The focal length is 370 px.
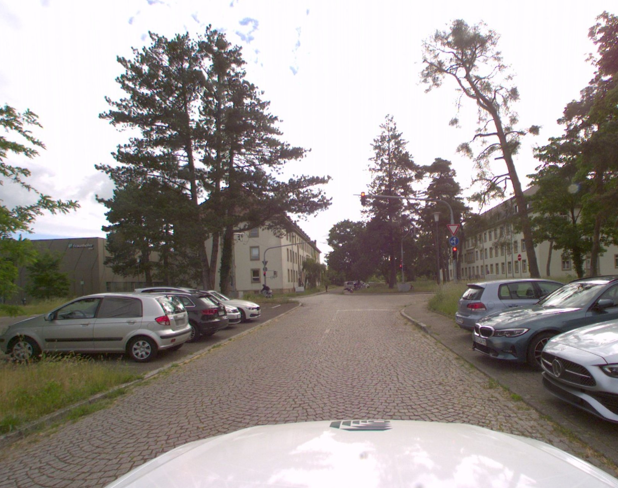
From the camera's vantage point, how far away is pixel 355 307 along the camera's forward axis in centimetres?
2154

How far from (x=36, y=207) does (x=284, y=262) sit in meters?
49.5

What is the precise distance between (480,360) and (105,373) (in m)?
6.63

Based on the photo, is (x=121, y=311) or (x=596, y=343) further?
(x=121, y=311)

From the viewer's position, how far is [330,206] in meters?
29.0

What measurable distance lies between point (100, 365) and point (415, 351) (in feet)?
19.7

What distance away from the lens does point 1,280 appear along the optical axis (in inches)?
374

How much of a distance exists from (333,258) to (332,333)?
55036 mm

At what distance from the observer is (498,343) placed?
571 cm

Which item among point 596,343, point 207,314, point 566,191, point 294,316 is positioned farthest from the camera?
point 566,191

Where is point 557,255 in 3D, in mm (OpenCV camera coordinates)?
(38479, 1625, 52628)

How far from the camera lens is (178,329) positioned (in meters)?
8.93

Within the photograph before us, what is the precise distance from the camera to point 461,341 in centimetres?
846

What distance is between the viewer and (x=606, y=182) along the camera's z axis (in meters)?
10.5

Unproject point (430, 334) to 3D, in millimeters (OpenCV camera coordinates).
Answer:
(3472, 2543, 9960)

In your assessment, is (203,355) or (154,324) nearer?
(154,324)

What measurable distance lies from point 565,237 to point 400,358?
28.0 meters

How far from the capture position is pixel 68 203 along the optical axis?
11427 millimetres

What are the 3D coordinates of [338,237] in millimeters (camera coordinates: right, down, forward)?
(5777, -1142, 67362)

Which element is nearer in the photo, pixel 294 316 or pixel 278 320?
pixel 278 320

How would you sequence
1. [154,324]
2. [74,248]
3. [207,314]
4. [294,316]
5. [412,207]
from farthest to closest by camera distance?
[74,248] > [412,207] > [294,316] > [207,314] > [154,324]

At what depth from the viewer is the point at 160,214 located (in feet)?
81.4

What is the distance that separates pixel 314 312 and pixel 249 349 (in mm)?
11356
